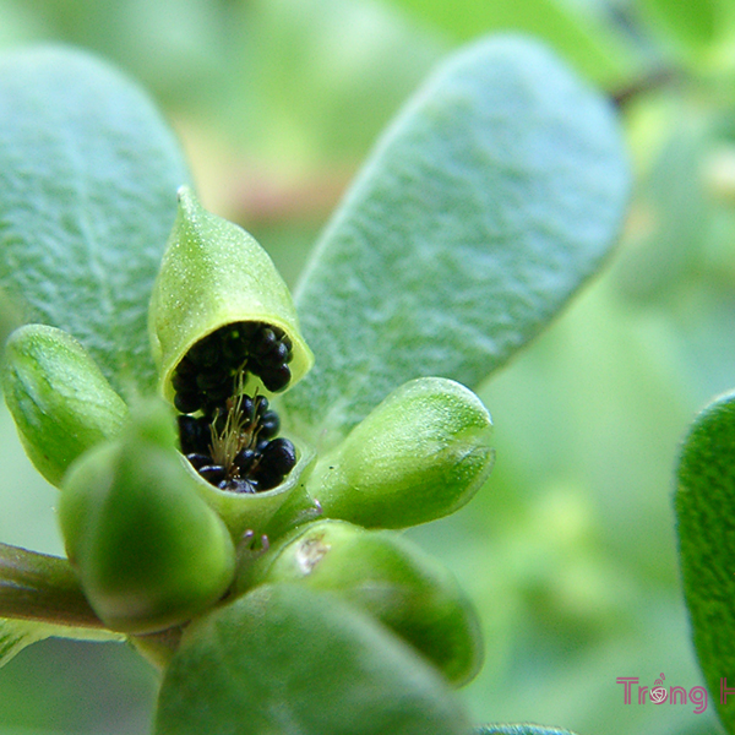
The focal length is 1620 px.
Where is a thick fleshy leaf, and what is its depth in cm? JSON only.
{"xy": [461, 229], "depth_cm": 4.6}
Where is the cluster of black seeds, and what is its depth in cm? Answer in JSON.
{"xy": [232, 412], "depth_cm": 4.0}
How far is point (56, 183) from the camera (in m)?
0.045
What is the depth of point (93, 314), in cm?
4.3
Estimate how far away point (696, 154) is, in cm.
6.7
